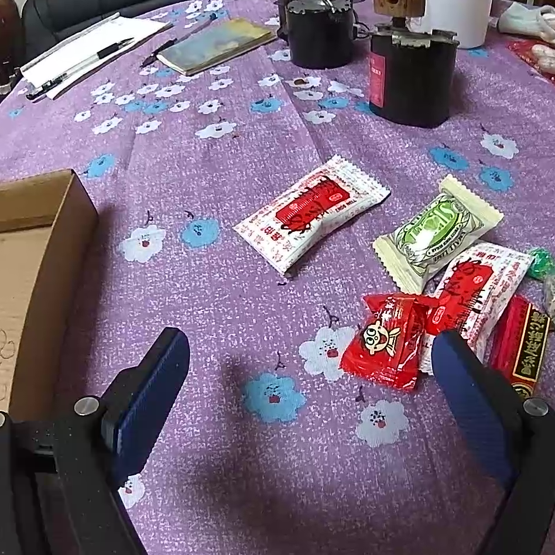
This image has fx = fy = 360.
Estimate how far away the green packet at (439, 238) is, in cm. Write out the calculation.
Physical size ≈ 2.5 cm
Edges: (417, 213), (455, 256)
Apparent size = √((455 − 417)² + (256 − 213)²) = 57 px
Distance from the camera = focal length × physical size ÷ apparent size = 360 × 2.5 ÷ 57 = 15.8 cm
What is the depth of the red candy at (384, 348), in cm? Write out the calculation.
Physical size ≈ 3.4 cm
Edges: (376, 381), (400, 293)
Apparent size = √((400 − 376)² + (381 − 293)²) = 91 px
Distance from the camera = focal length × physical size ÷ apparent size = 360 × 3.4 ÷ 91 = 13.5 cm
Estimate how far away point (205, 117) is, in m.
0.243
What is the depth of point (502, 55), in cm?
30.6
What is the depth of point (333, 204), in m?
0.172
